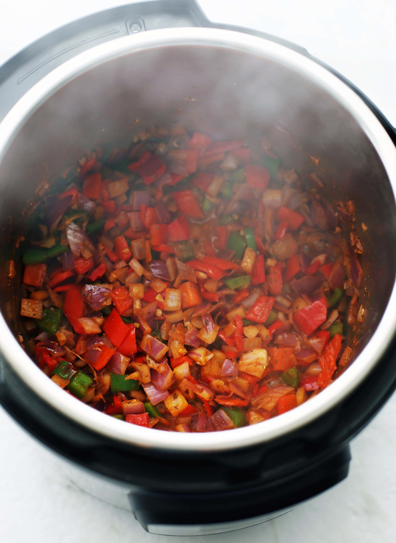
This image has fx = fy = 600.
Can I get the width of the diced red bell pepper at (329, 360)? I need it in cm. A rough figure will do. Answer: 1 centimeter
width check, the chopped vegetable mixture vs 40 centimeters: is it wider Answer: No
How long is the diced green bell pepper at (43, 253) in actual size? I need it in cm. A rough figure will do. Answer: 3 centimeters
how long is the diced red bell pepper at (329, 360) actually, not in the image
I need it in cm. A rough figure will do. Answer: 3 centimeters
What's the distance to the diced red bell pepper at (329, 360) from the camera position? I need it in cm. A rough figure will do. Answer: 36 centimeters
